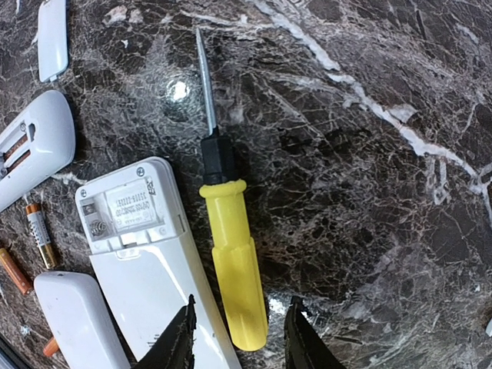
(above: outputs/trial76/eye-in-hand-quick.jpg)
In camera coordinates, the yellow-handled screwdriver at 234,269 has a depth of 4 inches.
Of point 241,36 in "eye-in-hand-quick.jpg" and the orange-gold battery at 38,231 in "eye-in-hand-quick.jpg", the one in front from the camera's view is point 241,36 in "eye-in-hand-quick.jpg".
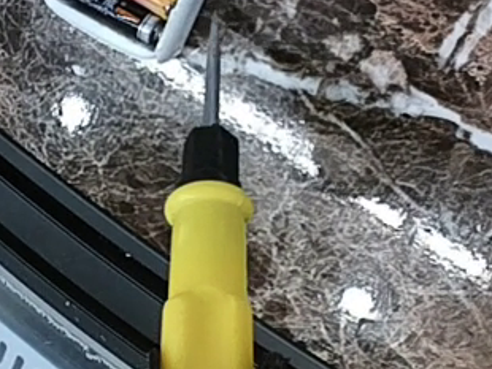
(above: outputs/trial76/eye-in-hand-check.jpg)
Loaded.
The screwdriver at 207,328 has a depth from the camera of 4 inches.
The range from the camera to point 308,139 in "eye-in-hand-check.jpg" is 7 inches.
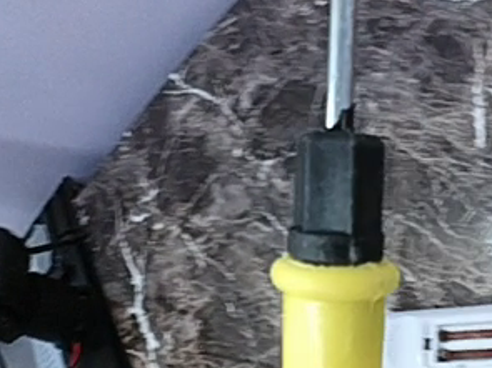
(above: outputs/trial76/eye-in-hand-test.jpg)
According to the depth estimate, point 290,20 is 21 inches from the camera.
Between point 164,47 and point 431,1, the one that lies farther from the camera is point 164,47.
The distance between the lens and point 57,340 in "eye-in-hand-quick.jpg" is 5 inches.
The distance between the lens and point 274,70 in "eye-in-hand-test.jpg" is 20 inches.
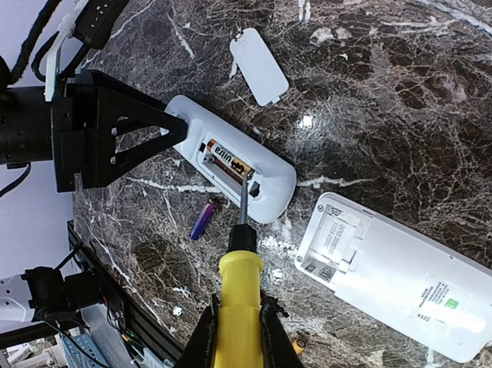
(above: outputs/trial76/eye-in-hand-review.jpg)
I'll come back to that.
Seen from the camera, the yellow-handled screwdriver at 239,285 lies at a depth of 4 inches.
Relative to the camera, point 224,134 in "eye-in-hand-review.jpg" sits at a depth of 7 inches.
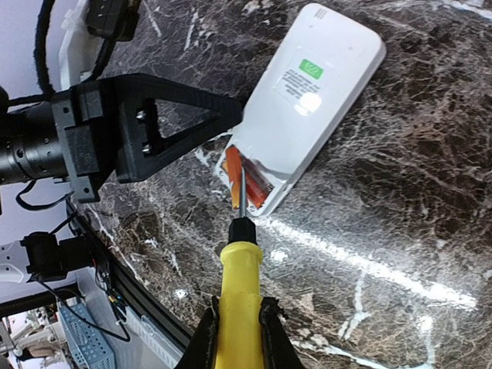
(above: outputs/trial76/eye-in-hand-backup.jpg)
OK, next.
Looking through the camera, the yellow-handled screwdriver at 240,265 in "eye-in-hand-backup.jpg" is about 4 inches away.
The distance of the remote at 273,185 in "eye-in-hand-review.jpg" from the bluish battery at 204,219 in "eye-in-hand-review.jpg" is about 3 inches.
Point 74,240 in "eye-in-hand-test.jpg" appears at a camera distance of 25 inches.
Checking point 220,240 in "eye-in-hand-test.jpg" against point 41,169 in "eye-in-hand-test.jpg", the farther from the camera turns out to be point 41,169 in "eye-in-hand-test.jpg".
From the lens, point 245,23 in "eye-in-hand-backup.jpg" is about 7 inches away.
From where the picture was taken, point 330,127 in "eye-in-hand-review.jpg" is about 6 inches away.
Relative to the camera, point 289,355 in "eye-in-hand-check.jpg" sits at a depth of 8 inches.
